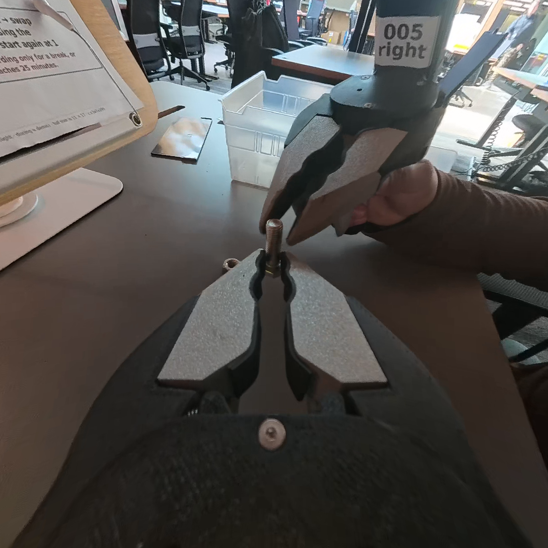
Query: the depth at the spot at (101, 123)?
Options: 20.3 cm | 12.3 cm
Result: 20.3 cm
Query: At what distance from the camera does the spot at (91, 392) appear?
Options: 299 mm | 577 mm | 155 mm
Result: 155 mm
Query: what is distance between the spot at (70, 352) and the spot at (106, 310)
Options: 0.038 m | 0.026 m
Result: 0.038 m
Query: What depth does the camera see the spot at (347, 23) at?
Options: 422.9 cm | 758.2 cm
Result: 422.9 cm
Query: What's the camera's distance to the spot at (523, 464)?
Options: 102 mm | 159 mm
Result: 159 mm
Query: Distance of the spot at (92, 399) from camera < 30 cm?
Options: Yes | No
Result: Yes
